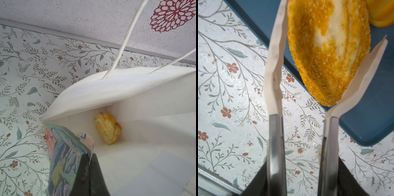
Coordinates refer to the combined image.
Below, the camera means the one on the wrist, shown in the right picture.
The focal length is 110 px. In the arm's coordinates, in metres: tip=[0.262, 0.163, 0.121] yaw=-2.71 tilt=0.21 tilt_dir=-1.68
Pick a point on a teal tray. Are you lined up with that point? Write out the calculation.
Teal tray: at (386, 110)
Going straight down, the gripper lands at: (296, 106)
Offset right in the picture ≈ 0.176 m
Offset up in the picture ≈ -0.014 m
Picture right, in the arm's axes = (cos(yaw), sin(yaw)) = (cos(-2.71), sin(-2.71)) = (-0.908, -0.418)
Picture up, in the arm's axes = (-sin(yaw), cos(yaw)) = (0.418, -0.908)
Move = offset right * picture right + offset up * picture up = 0.176 * (-0.908, -0.418) + (-0.014) * (0.418, -0.908) = (-0.166, -0.061) m
Target = tip + move = (0.262, 0.163) + (-0.166, -0.061) = (0.096, 0.102) m
Length of the move = sqrt((-0.166)^2 + (-0.061)^2) = 0.177 m
Lined up (within 0.02 m)? 0.177 >= 0.02, so no
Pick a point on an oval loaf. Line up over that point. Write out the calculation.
Oval loaf: at (326, 50)
Going straight down, the gripper lands at: (296, 106)
Offset right in the picture ≈ 0.029 m
Offset up in the picture ≈ 0.084 m
Picture right, in the arm's axes = (cos(yaw), sin(yaw)) = (cos(-2.71), sin(-2.71)) = (-0.908, -0.418)
Picture up, in the arm's axes = (-sin(yaw), cos(yaw)) = (0.418, -0.908)
Move = offset right * picture right + offset up * picture up = 0.029 * (-0.908, -0.418) + 0.084 * (0.418, -0.908) = (0.009, -0.088) m
Target = tip + move = (0.262, 0.163) + (0.009, -0.088) = (0.271, 0.075) m
Length of the move = sqrt(0.009^2 + (-0.088)^2) = 0.088 m
Lined up already (within 0.02 m)? 0.088 >= 0.02, so no
